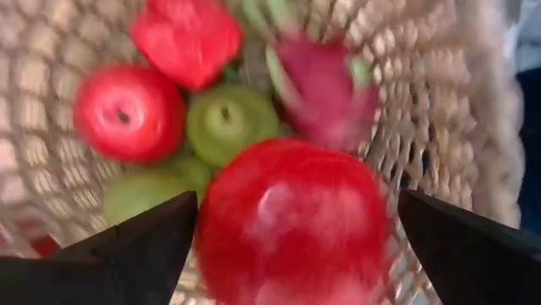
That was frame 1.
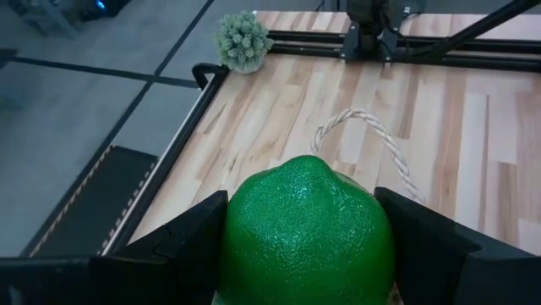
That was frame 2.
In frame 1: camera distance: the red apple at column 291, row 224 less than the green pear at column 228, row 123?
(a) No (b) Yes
b
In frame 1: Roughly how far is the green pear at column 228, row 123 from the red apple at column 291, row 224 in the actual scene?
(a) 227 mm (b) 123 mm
b
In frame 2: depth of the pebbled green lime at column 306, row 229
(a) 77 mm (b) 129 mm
a
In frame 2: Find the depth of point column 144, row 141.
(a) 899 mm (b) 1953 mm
b
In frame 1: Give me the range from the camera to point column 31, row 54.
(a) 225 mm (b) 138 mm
a
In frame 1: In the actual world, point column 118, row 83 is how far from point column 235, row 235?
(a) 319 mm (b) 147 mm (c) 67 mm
b
